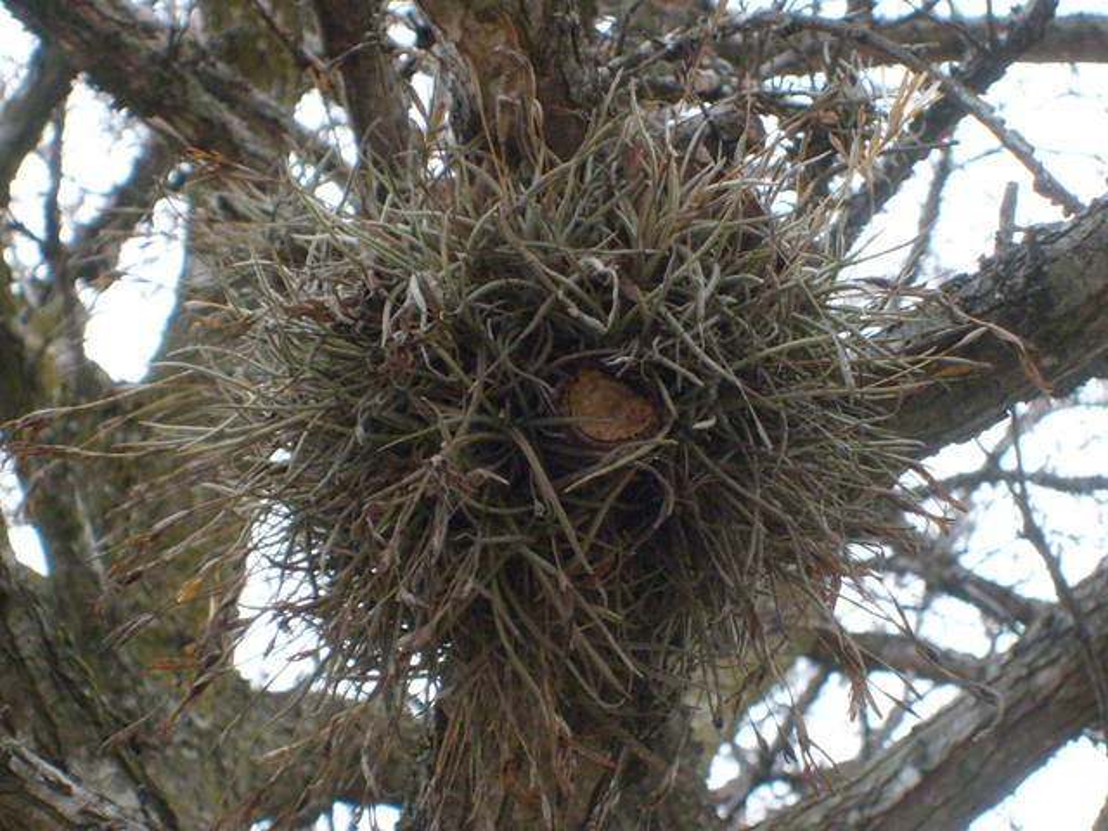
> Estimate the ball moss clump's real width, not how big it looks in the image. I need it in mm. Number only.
180
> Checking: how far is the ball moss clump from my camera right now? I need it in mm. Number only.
372
